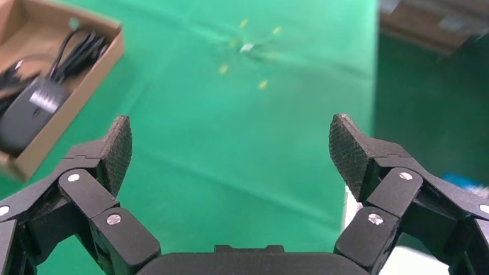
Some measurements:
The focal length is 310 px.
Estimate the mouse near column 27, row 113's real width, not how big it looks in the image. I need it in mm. 45mm
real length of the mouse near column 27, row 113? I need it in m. 0.095m
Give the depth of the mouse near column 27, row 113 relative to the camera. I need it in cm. 35.4cm
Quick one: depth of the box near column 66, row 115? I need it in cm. 38.6cm
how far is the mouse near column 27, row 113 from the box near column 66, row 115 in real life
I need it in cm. 4.4cm
